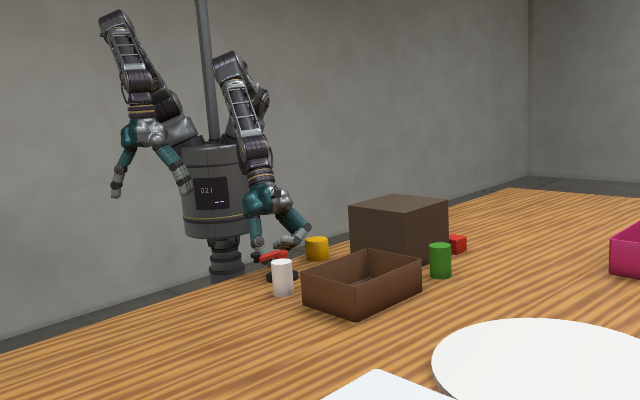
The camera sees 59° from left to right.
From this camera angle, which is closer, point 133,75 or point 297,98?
point 133,75

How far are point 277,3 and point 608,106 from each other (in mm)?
4422

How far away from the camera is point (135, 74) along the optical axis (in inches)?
70.50

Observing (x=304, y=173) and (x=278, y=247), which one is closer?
(x=278, y=247)

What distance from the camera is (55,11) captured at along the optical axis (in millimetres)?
3348

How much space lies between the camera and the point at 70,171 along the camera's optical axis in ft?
11.46

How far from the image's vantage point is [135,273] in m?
3.85

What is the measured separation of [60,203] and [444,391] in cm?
307.5

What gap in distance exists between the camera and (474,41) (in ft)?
21.20

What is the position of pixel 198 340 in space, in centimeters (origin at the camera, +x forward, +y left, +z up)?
(128.5, 27.4, -31.7)

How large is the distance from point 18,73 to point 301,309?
8.720 feet

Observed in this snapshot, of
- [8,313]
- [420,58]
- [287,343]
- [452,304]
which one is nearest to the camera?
[287,343]

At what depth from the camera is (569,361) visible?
1056 millimetres

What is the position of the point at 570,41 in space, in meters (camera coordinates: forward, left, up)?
(6.945, -3.052, 1.931)

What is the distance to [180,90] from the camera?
3959mm

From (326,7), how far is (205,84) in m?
2.59

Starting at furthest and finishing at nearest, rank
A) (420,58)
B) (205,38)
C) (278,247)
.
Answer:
1. (420,58)
2. (205,38)
3. (278,247)

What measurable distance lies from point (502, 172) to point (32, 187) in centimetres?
553.4

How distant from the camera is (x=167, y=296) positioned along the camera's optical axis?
152.14 inches

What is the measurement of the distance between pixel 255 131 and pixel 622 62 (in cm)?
619.6

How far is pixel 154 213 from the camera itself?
390.9 centimetres

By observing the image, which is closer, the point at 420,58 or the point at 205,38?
the point at 205,38

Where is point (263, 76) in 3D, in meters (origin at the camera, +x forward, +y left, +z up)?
(4.445, 0.440, 0.963)
